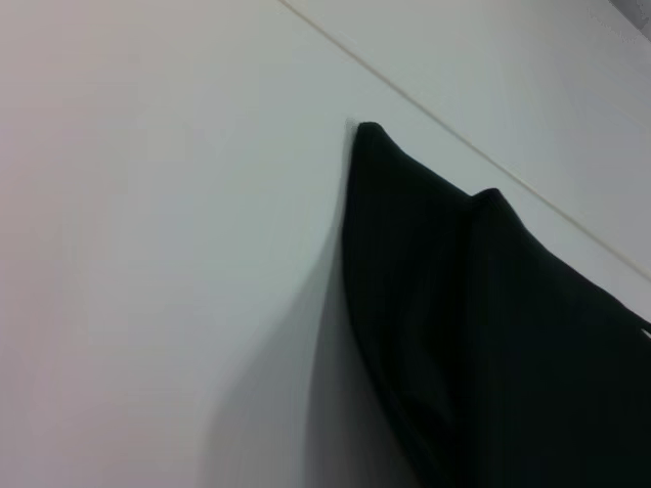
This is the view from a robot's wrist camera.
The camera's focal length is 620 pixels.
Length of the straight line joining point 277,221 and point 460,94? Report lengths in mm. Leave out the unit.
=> 211
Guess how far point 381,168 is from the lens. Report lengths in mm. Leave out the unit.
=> 314
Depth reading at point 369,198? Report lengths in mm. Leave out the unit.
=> 298
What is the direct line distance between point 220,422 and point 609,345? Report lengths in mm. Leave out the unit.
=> 247
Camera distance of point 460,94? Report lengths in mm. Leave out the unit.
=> 417
